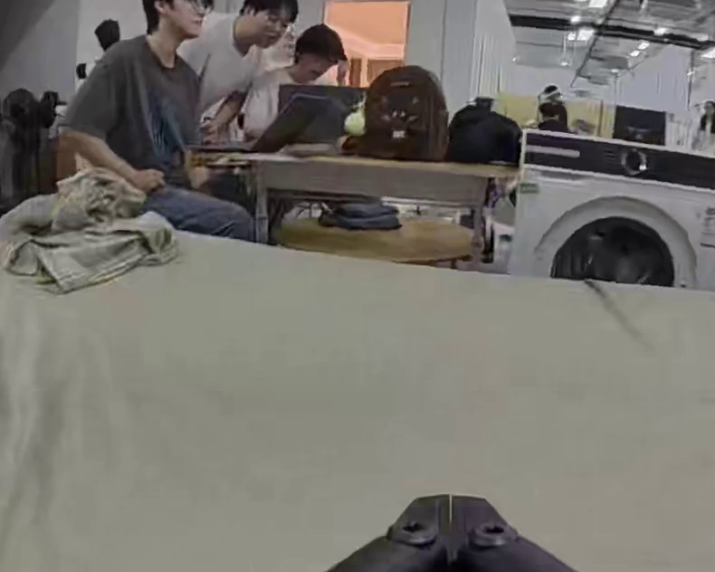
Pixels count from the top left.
The distance from the camera to the spot at (681, 423) is 41.4cm.
Along the camera's viewing axis, the spot at (557, 16) is 684.3cm out.
In camera coordinates, the spot at (259, 560) has a depth of 29.2cm.
Looking through the camera, the spot at (549, 385) is about 50.4cm away.
Of the spot at (418, 132) and the spot at (710, 16), the more remote from the camera is the spot at (710, 16).
